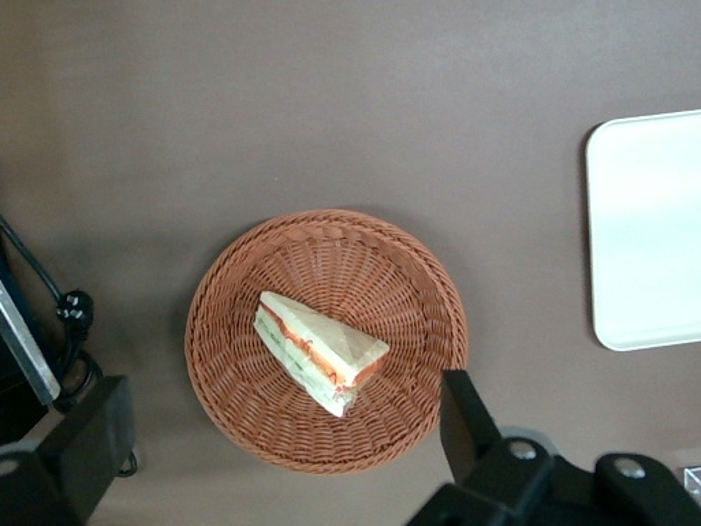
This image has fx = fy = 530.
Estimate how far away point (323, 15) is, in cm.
54.7
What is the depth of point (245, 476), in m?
0.63
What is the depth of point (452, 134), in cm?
57.1
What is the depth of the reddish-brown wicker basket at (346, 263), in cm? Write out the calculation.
Actual span ≈ 28.8 cm
Opposite edges: (265, 459), (383, 222)
Apparent span = √((383 − 265)² + (459 − 222)²) = 265 px
Distance from the camera = focal length × actual span ÷ apparent span = 530 × 28.8 ÷ 265 = 57.6 cm
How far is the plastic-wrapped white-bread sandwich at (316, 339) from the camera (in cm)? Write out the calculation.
Actual span ≈ 7.1 cm
Opposite edges: (296, 380), (328, 317)
Apparent span = √((328 − 296)² + (380 − 317)²) = 71 px
Distance from the camera = focal length × actual span ÷ apparent span = 530 × 7.1 ÷ 71 = 53.0 cm
